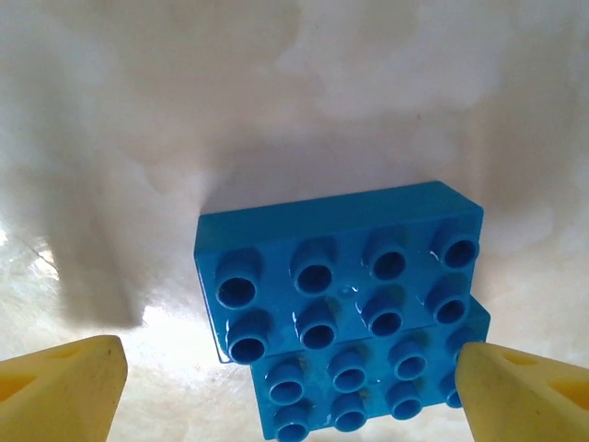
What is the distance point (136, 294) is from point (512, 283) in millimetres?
114

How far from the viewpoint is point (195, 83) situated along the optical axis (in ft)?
0.25

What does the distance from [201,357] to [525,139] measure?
0.11 meters

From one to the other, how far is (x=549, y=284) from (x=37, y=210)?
151mm

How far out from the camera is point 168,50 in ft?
0.24

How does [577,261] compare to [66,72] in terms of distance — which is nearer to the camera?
[66,72]

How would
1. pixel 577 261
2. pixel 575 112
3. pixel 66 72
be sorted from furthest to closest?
1. pixel 577 261
2. pixel 575 112
3. pixel 66 72

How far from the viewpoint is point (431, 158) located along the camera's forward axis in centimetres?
9.2

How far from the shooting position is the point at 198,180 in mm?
85

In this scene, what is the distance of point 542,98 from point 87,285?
125 millimetres

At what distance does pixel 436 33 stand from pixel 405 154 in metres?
0.03

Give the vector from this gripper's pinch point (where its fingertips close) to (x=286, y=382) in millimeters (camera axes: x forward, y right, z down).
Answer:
(1, -1, 7)

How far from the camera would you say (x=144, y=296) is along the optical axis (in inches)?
3.82

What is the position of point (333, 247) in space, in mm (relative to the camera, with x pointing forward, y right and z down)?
(79, 10, 5)

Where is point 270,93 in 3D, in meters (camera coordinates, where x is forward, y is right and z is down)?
(0.079, -0.004, -0.029)

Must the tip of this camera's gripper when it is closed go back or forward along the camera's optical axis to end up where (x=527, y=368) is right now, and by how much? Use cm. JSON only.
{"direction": "back", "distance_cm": 2.0}

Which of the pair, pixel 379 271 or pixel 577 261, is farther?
pixel 577 261

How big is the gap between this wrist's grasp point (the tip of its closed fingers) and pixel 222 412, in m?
0.05

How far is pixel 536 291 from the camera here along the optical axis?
0.12m

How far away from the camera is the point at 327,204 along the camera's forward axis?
0.291 ft

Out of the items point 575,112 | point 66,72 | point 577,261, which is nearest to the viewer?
point 66,72

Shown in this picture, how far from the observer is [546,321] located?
0.416ft

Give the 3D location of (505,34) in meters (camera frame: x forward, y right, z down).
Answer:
(0.081, 0.049, -0.043)

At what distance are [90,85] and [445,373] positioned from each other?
116mm

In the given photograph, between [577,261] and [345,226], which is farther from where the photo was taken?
[577,261]

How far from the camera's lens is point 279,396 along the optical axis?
0.304 ft

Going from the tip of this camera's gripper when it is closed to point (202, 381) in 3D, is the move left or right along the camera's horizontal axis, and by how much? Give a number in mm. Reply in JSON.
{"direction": "left", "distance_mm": 28}
